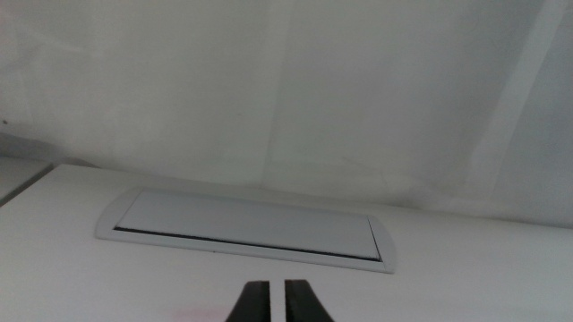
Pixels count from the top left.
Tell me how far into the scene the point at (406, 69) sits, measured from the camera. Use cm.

Looks like 49.1 cm.

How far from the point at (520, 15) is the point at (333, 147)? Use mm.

I'd say 263 mm.

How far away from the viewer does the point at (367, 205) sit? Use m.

Depth: 0.562 m.

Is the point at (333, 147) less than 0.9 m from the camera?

yep

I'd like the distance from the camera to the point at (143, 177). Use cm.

Somewhere near 56.3 cm.

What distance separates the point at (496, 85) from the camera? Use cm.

Close to 50.0 cm.

